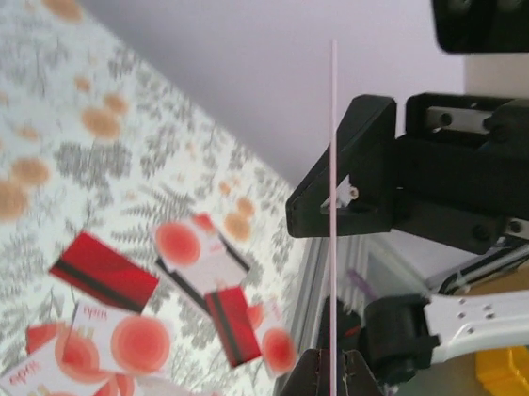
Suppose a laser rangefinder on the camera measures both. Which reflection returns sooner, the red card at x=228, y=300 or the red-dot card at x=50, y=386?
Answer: The red-dot card.
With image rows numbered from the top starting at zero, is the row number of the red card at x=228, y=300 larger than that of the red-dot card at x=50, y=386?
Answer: No.
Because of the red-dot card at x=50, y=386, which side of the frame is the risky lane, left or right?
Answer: Left.
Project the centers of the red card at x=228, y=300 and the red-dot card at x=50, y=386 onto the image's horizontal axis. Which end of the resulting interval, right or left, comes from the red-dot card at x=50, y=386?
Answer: Left.
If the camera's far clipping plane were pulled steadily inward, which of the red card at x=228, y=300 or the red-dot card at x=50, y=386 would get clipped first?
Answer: The red card.
